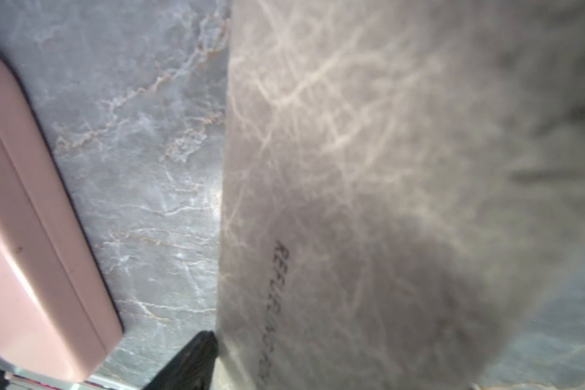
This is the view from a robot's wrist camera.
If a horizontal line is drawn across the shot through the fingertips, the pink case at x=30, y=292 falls above it.
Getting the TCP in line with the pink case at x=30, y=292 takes 127 mm left and 5 mm up.
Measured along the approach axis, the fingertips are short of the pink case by 21 mm.
